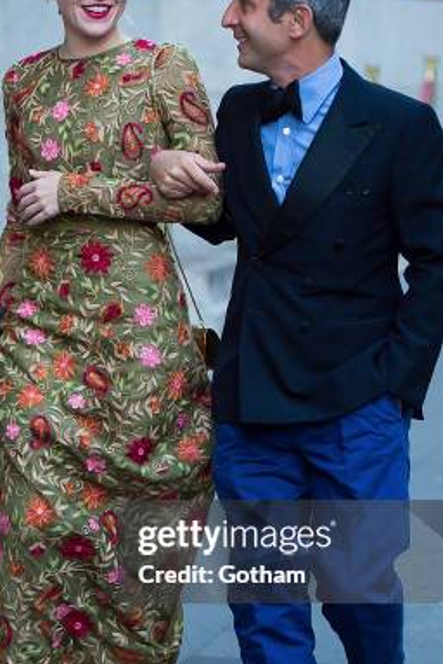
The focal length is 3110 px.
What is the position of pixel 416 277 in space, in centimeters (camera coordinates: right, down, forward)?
(39, -11, 618)

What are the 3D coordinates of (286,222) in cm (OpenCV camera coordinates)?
(13, -22, 612)

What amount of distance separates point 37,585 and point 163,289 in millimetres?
664

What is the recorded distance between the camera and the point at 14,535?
20.9ft

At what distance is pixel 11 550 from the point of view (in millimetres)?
6416

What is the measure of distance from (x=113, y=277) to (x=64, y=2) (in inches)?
22.6

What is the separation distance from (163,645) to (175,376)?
0.60 metres

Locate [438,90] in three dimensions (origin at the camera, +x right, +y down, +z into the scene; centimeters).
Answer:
(169, -188, 2421)

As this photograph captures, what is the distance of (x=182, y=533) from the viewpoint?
6.58 meters

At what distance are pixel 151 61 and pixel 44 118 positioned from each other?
0.83 feet

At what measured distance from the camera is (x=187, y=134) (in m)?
6.30

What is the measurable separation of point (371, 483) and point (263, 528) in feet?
0.76

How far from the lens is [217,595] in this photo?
682cm

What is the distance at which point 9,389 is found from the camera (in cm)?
639

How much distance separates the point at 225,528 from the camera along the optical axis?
6299 mm

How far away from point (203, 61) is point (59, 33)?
6.93ft

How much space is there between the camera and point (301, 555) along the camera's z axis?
619 centimetres

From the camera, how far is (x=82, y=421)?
638 cm
